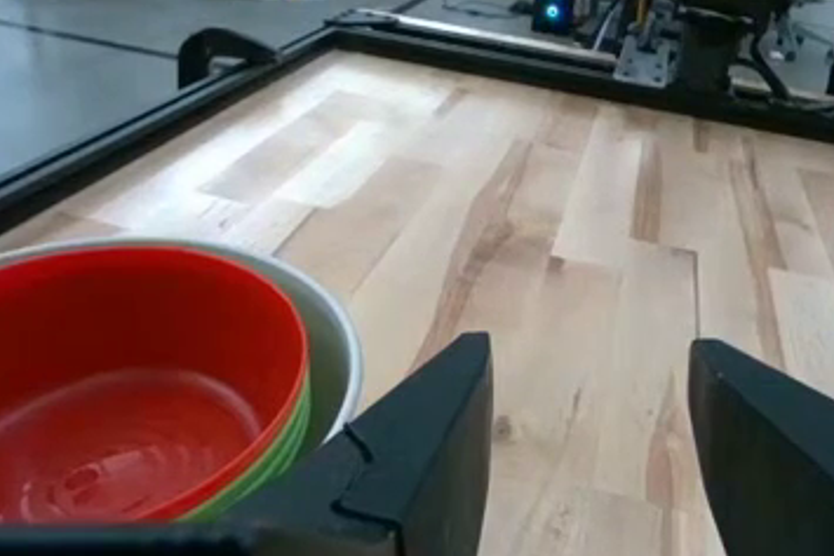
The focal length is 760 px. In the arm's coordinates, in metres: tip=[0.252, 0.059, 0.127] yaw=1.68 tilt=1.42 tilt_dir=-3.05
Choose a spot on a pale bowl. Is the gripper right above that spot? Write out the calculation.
Pale bowl: at (341, 357)
Going straight down, the gripper lands: below the image
Offset right in the image: about -0.056 m
Offset up in the image: about 0.099 m
Image right, in the arm's axes = (cos(yaw), sin(yaw)) = (cos(1.68), sin(1.68)) = (-0.109, 0.994)
Image up, in the arm's axes = (-sin(yaw), cos(yaw)) = (-0.994, -0.109)
Move = offset right * image right + offset up * image up = -0.056 * (-0.109, 0.994) + 0.099 * (-0.994, -0.109) = (-0.092, -0.066) m
Target = tip + move = (0.252, 0.059) + (-0.092, -0.066) = (0.160, -0.007) m
Length of the move = sqrt((-0.092)^2 + (-0.066)^2) = 0.113 m
Lined up (within 0.02 m)? 0.113 >= 0.02, so no
